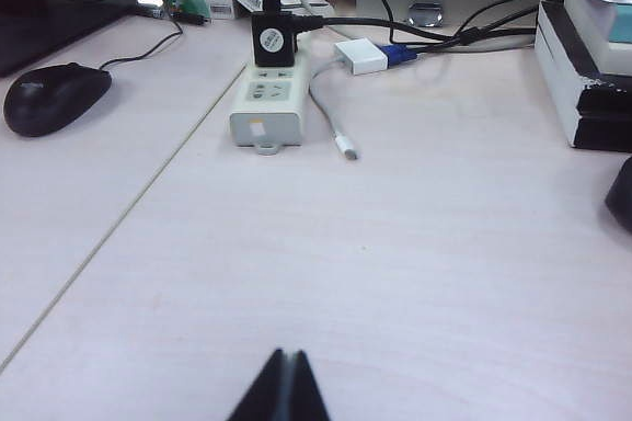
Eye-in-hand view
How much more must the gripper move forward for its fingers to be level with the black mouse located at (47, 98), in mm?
169 millimeters
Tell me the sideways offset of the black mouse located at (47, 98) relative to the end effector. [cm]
13.8 centimeters to the left
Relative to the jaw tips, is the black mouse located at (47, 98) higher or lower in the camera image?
higher
